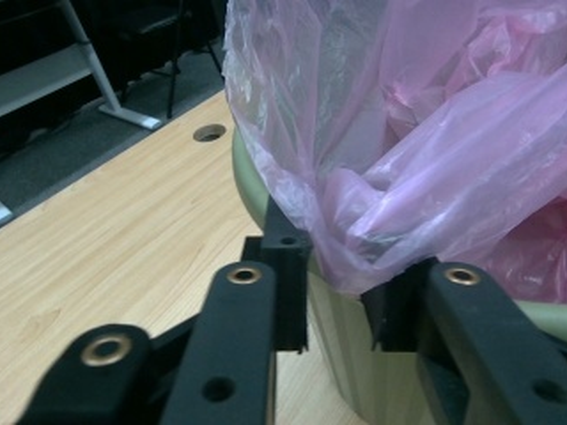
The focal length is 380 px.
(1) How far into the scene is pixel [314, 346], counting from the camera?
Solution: The camera is separated from pixel [314, 346] by 304 mm.
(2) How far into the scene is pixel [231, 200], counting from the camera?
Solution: The camera is separated from pixel [231, 200] by 450 mm.
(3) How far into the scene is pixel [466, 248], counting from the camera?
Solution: The camera is separated from pixel [466, 248] by 89 mm.
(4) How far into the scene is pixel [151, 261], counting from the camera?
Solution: The camera is separated from pixel [151, 261] by 396 mm.
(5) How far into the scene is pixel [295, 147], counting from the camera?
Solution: The camera is separated from pixel [295, 147] by 118 mm.
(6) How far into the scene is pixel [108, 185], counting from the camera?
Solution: The camera is separated from pixel [108, 185] by 506 mm.
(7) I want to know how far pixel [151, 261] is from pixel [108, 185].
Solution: The straight-line distance between pixel [151, 261] and pixel [108, 185] is 167 mm.
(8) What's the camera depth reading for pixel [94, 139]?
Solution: In this image, the depth of pixel [94, 139] is roughly 1957 mm.
